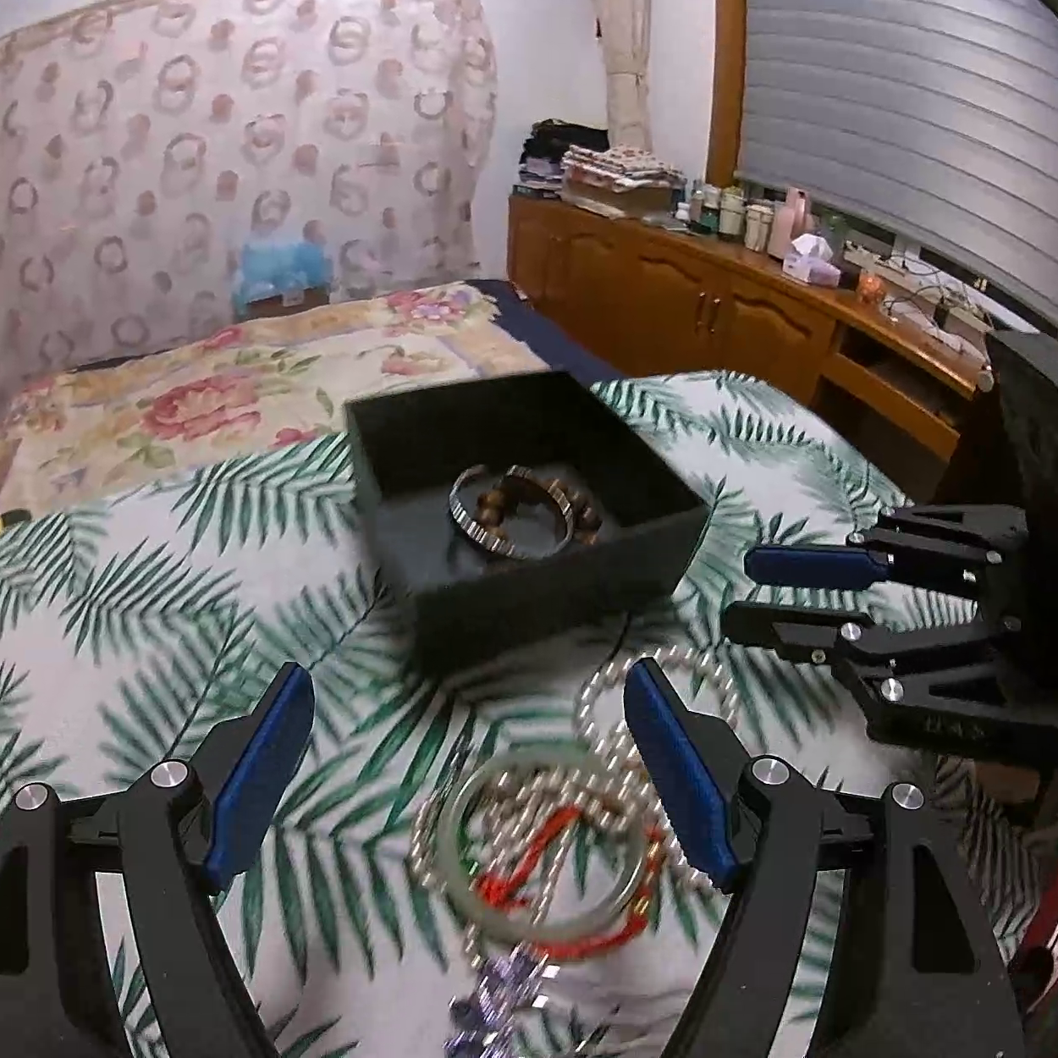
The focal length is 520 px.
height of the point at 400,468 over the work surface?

Its height is 0.018 metres.

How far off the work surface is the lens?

The camera is at 0.185 metres.

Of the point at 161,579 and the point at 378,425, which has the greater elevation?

It's the point at 378,425.

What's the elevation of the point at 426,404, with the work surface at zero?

It's 0.049 metres up.

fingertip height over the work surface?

The drop is 0.069 metres.

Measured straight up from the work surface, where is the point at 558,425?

It's 0.025 metres up.

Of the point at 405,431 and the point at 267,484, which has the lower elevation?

The point at 267,484 is lower.

